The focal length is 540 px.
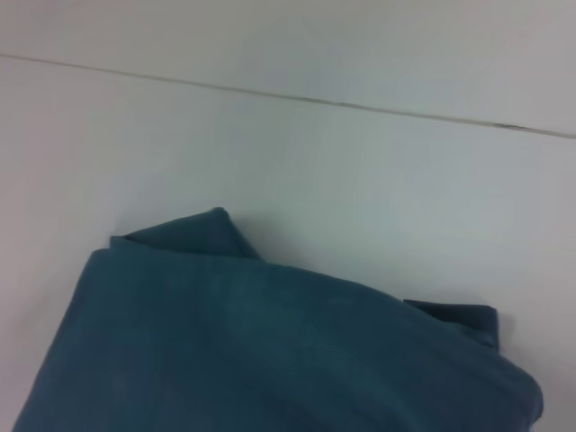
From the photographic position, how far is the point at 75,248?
394mm

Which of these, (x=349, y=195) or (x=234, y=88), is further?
(x=234, y=88)

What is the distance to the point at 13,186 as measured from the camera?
0.444m

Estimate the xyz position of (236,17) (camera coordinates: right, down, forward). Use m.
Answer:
(-0.050, -0.178, 0.486)

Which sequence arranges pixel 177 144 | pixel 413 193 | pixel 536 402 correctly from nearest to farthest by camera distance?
pixel 536 402 < pixel 413 193 < pixel 177 144

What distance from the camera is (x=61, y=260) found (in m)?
0.392

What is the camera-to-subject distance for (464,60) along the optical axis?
39.5 centimetres

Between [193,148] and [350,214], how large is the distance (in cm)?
14.0

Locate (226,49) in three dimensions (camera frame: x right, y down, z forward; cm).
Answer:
(-5.7, -14.5, 46.8)

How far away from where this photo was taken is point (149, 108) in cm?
45.3

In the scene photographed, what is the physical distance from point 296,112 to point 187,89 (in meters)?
0.103

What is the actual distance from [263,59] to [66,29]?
8.93 inches

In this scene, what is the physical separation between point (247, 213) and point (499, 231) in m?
0.160

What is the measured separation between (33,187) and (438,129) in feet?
1.030

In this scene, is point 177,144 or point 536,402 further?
point 177,144

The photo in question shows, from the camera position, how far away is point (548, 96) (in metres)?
0.362

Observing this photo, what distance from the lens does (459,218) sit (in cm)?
33.1

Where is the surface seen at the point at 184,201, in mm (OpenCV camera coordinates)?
(-78, -12, 391)

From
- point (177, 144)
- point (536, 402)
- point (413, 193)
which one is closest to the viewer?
point (536, 402)

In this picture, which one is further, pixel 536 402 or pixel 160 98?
pixel 160 98

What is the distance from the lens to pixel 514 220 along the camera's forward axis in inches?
12.67

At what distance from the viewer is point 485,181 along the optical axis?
13.40 inches

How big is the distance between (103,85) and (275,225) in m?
0.232
